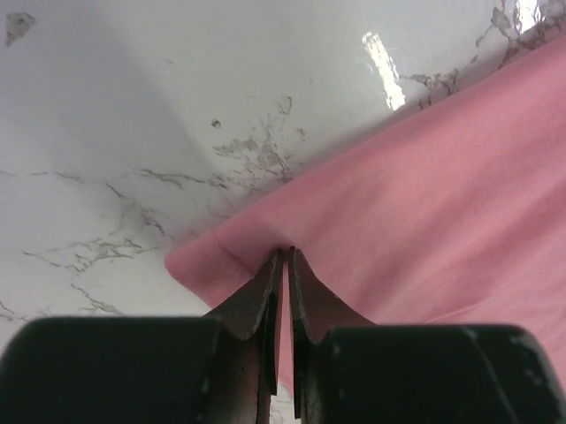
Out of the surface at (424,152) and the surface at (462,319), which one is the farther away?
The surface at (462,319)
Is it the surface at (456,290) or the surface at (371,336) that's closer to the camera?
The surface at (371,336)
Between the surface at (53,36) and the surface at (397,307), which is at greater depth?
The surface at (397,307)
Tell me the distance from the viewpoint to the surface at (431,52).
122 millimetres
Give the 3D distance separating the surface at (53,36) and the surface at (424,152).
130 millimetres
